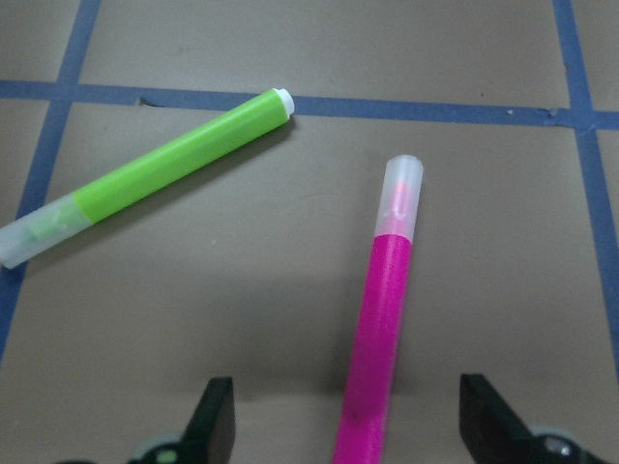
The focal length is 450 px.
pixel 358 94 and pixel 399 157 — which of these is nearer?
pixel 399 157

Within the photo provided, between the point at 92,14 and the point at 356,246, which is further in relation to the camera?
the point at 92,14

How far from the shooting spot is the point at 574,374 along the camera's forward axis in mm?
168

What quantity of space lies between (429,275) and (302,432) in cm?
7.7

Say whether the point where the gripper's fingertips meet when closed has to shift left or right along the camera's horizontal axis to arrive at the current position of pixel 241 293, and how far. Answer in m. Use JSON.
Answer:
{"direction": "left", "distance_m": 0.040}

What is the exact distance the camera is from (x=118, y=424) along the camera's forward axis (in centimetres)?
16.1

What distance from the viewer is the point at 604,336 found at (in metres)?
0.173

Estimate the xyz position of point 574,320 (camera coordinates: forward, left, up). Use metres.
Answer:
(0.175, -0.102, -0.035)

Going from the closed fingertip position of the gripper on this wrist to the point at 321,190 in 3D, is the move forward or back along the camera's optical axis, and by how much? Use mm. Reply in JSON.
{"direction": "forward", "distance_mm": 33}

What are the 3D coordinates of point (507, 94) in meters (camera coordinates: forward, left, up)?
(0.211, -0.092, 0.065)

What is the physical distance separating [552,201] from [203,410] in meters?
0.162

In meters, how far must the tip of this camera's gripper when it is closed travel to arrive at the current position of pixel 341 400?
0.006

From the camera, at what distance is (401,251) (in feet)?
0.567

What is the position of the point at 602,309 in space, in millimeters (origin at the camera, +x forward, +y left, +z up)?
(176, -114, -31)

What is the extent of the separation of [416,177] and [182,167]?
9.6 cm

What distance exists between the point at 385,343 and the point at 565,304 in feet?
0.248

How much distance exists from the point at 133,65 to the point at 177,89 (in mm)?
27

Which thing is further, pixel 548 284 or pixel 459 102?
pixel 459 102

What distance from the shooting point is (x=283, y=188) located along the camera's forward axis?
194 millimetres

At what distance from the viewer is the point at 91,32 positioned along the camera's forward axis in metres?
0.222

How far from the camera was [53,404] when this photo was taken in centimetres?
16.4

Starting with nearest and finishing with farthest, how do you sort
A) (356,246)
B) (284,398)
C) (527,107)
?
(284,398), (356,246), (527,107)

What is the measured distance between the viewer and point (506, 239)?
7.34 inches

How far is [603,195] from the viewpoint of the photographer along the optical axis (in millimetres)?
193

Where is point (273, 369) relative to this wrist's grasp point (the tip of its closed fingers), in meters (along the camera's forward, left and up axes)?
(0.008, 0.026, 0.006)

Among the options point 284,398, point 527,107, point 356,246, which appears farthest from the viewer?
point 527,107
